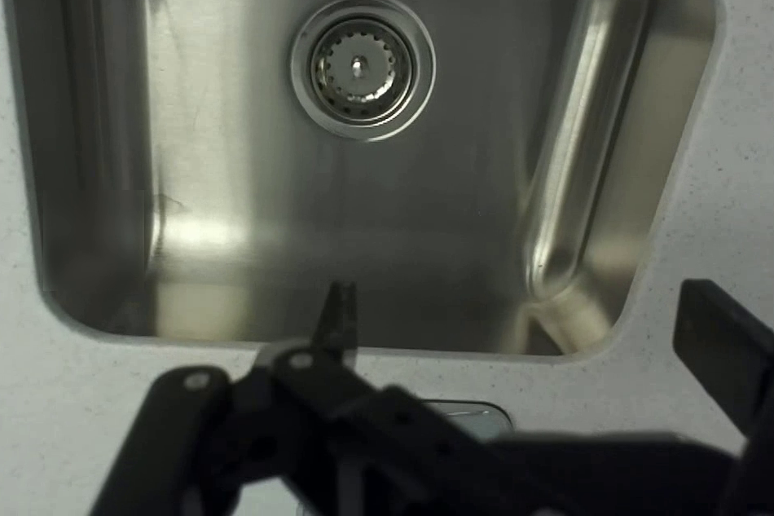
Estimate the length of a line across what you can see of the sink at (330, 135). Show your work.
Physical span ~ 38.6 cm
Endpoints: (20, 125), (679, 148)
Span in pixels = sqrt((679 - 20)**2 + (148 - 125)**2) = 659 px
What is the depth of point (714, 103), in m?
0.354
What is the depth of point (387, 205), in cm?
53.3
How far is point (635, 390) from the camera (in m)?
0.441
